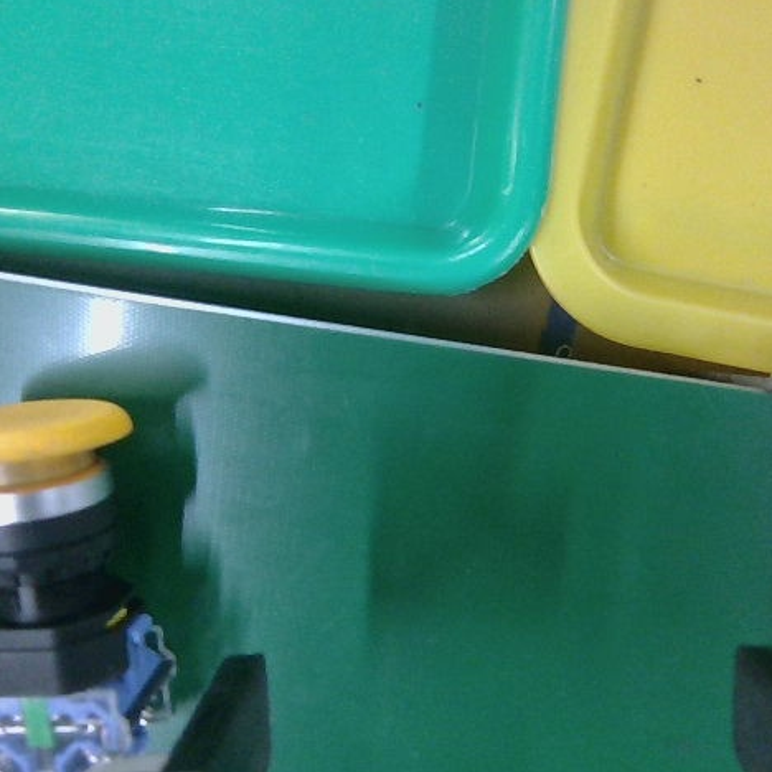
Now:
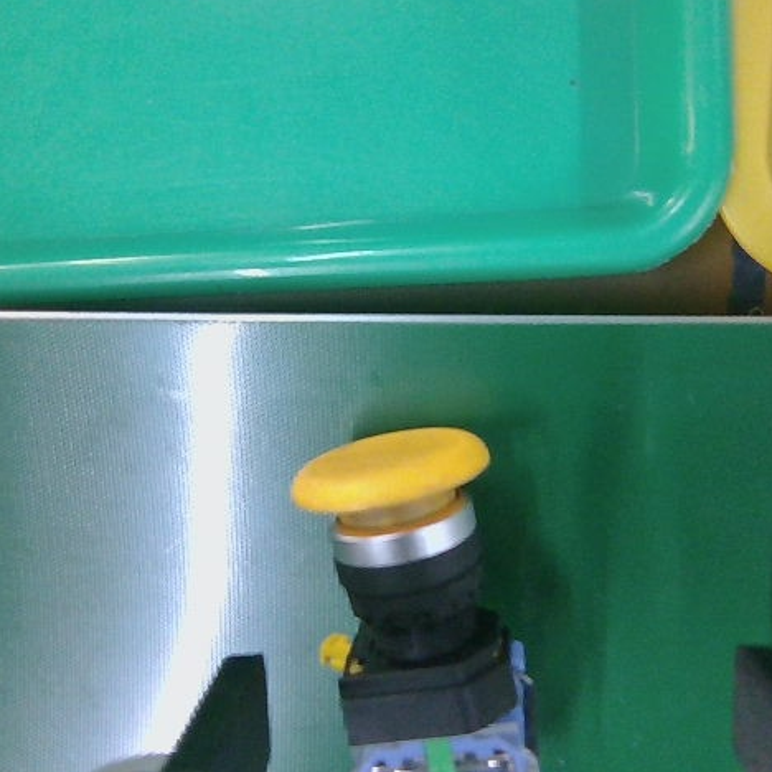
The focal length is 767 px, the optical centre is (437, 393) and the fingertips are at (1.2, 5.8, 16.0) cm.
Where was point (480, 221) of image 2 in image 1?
[313, 224]
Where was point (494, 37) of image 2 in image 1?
[351, 45]
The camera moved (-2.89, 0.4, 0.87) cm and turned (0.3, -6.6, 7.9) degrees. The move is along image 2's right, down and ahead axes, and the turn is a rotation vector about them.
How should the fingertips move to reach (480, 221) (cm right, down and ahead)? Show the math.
In image 1: (313, 224)
Lens distortion: small
Corrected for the turn = (313, 224) rotated by (-0.3, 6.6, -7.9) degrees = (381, 243)
Disparity in x = 381 − 480 = -99 px
Pixels from centre = 381 − 437 = -56 px
Depth = (focal length × move right − pixels from centre × move ahead) / disparity = (767 × (-2.89) − (-56) × 0.87) / (-99) = (-2216.63 − (-48.72)) / (-99) = -2167.91 / (-99) = 21.9 cm
Right of the camera = (x − centre x) × depth / focal length = (480 − 437) × 21.9 / 767 = 1.2 cm
Down from the camera = (y − centre y) × depth / focal length = (221 − 393) × 21.9 / 767 = -4.9 cm
Offset = (right, down, depth) − fingertips = (1.2, -4.9, 21.9) − (1.2, 5.8, 16.0) = (0.0, -10.7, 5.9) cm
If I closed now, would that point be between the fingertips? no
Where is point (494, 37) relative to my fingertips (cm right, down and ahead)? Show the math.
In image 1: (351, 45)
Lens distortion: small
Corrected for the turn = (351, 45) rotated by (-0.3, 6.6, -7.9) degrees = (393, 62)
Disparity in x = 393 − 494 = -101 px
Pixels from centre = 393 − 437 = -44 px
Depth = (focal length × move right − pixels from centre × move ahead) / disparity = (767 × (-2.89) − (-44) × 0.87) / (-101) = (-2216.63 − (-38.28)) / (-101) = -2178.35 / (-101) = 21.6 cm
Right of the camera = (x − centre x) × depth / focal length = (494 − 437) × 21.6 / 767 = 1.6 cm
Down from the camera = (y − centre y) × depth / focal length = (37 − 393) × 21.6 / 767 = -10.0 cm
Offset = (right, down, depth) − fingertips = (1.6, -10.0, 21.6) − (1.2, 5.8, 16.0) = (0.4, -15.8, 5.6) cm
If I closed now, would that point be between the fingertips? no
